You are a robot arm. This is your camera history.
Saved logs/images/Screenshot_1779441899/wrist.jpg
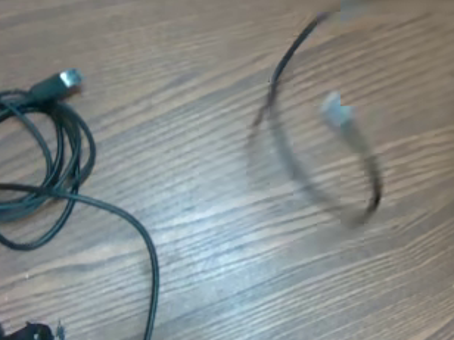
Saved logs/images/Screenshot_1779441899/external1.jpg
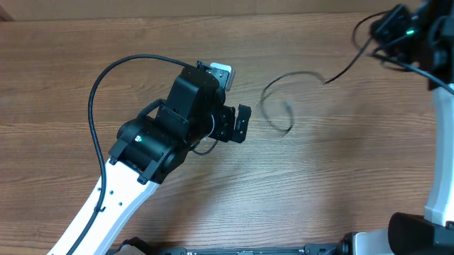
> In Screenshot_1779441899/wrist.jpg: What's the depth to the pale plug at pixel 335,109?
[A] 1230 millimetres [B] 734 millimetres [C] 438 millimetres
[C] 438 millimetres
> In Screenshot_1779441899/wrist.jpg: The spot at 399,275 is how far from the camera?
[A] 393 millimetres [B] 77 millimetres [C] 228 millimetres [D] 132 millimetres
[A] 393 millimetres
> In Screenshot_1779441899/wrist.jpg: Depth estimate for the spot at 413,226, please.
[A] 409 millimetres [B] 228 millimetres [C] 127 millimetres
[A] 409 millimetres
